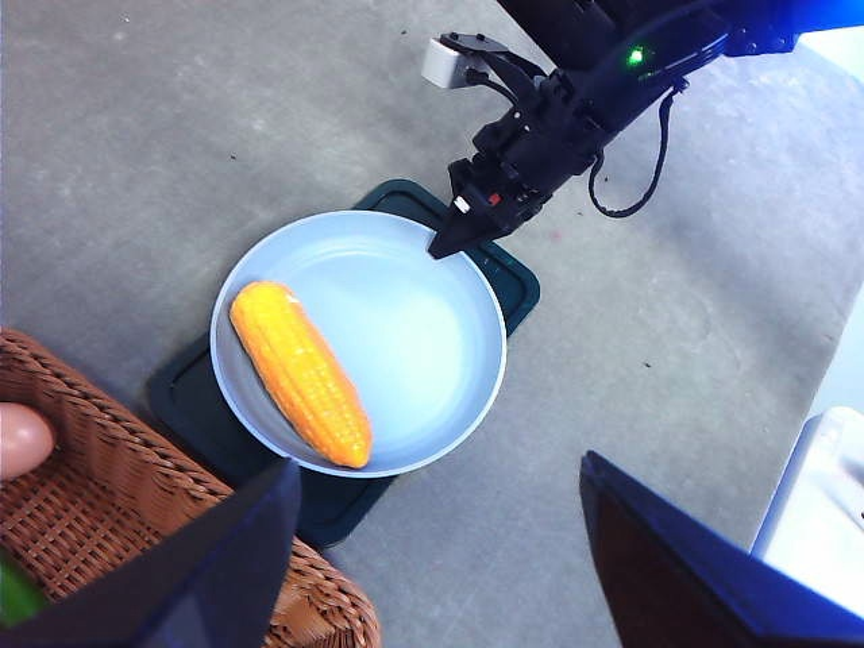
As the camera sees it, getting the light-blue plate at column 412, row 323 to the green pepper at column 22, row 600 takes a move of 19cm left, 14cm down and 16cm back.
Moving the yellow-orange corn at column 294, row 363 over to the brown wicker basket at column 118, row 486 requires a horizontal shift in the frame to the left.
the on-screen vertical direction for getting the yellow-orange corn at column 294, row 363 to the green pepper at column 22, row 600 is down
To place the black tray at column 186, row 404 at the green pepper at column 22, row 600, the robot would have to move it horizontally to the left in the image.
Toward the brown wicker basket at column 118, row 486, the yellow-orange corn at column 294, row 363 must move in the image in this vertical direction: down.
